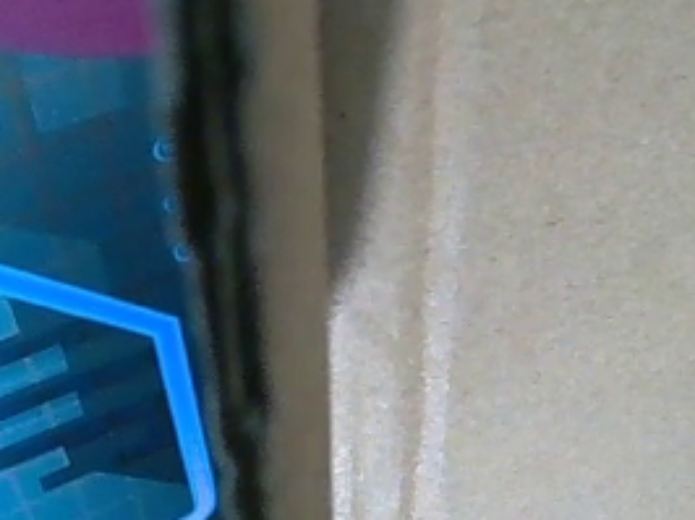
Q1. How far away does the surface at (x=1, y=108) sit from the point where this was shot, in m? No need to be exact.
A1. 0.48 m

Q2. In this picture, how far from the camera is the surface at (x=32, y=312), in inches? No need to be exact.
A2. 22 in

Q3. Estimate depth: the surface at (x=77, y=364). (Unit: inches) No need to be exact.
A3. 24 in

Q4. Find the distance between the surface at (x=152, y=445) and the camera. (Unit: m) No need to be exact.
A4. 0.68 m

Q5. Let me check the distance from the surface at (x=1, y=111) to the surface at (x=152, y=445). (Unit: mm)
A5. 285 mm

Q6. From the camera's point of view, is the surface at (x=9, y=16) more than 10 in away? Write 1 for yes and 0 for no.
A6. 0

